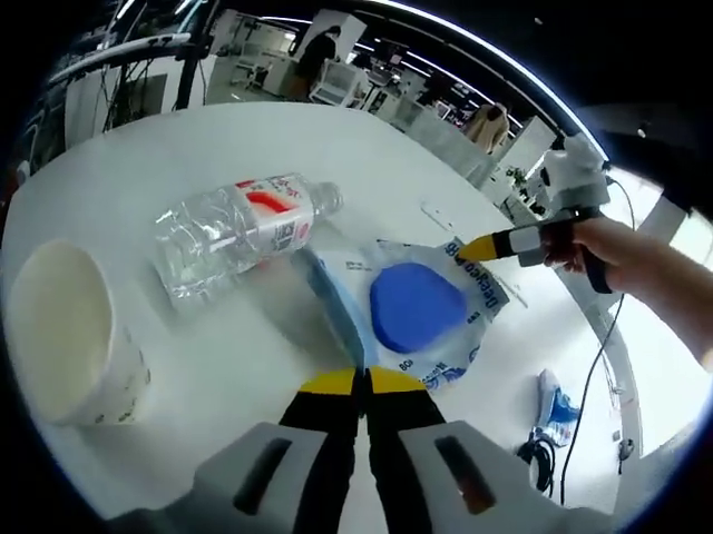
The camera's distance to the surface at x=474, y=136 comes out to 2001 millimeters.
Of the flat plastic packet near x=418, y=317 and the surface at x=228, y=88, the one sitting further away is the surface at x=228, y=88.
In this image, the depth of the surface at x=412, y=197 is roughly 405 millimeters.
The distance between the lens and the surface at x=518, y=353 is 263 millimeters.
